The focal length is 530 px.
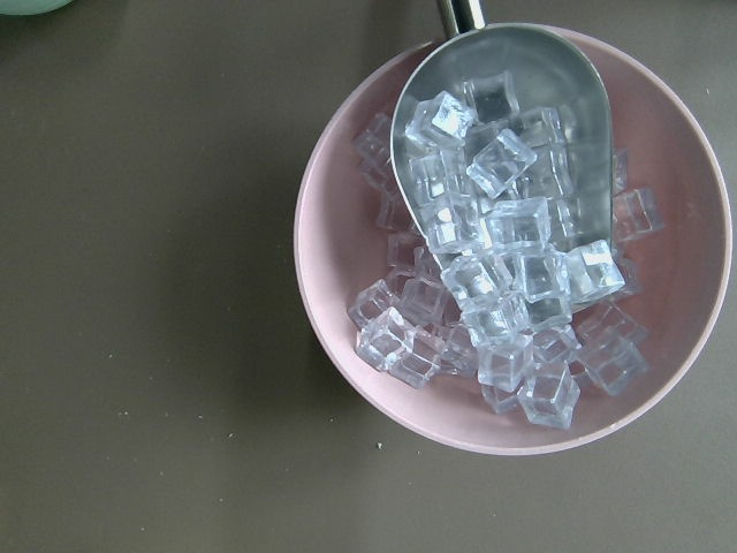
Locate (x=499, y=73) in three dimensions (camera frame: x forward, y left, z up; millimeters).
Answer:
(246, -60, 93)

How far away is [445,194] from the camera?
0.254 metres

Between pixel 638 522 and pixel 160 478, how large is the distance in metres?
0.309

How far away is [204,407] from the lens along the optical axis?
354 millimetres

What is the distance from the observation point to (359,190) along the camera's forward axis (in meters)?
0.305

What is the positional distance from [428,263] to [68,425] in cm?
26.9

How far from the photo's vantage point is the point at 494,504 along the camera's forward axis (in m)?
0.339

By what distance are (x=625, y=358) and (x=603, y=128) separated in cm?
11.0

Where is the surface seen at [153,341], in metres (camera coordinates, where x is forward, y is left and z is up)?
(0.357, 0.145, -0.045)

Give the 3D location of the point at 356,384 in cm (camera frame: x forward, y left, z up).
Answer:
(25.1, 0.6, -5.2)

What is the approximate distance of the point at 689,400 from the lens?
1.085 feet

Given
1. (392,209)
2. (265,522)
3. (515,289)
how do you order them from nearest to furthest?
1. (515,289)
2. (392,209)
3. (265,522)

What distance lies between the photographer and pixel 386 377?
280 millimetres

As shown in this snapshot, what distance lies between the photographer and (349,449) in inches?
13.64

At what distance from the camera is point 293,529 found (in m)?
0.348

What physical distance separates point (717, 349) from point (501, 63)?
0.229 metres

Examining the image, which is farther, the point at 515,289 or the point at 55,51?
the point at 55,51

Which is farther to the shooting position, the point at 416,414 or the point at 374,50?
the point at 374,50

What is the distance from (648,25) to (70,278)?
0.414 m

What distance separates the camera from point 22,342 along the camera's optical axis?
1.194 feet

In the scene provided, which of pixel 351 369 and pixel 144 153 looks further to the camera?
pixel 144 153

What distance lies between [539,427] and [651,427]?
12.2cm

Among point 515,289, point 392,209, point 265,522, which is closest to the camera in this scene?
point 515,289
